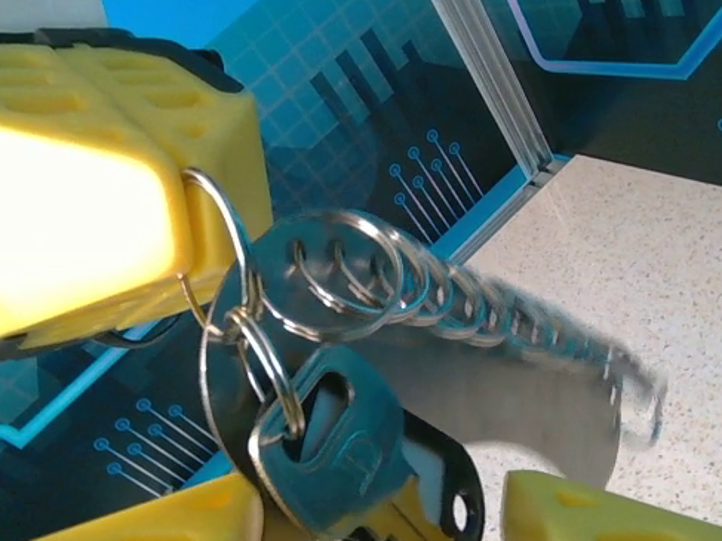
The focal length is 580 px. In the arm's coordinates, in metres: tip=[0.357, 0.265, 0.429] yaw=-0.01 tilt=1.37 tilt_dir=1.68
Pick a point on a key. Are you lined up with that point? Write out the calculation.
Key: at (341, 457)
Going straight down, the gripper lands at: (388, 498)
Error right in the picture ≈ -0.002 m
Error up in the picture ≈ 0.002 m
Picture right, in the arm's axes = (cos(yaw), sin(yaw)) = (cos(-0.01), sin(-0.01)) = (1.000, -0.010)
Picture up, in the arm's axes = (-sin(yaw), cos(yaw)) = (0.010, 1.000)
Move = error right × picture right + error up × picture up = -0.002 × (1.000, -0.010) + 0.002 × (0.010, 1.000) = (-0.002, 0.002) m
New position = tip + move = (0.357, 0.265) + (-0.002, 0.002) = (0.355, 0.267) m
Distance to move = √((-0.002)² + 0.002²) = 0.003 m
Lined up (within 0.02 m)? 0.003 < 0.02, so yes
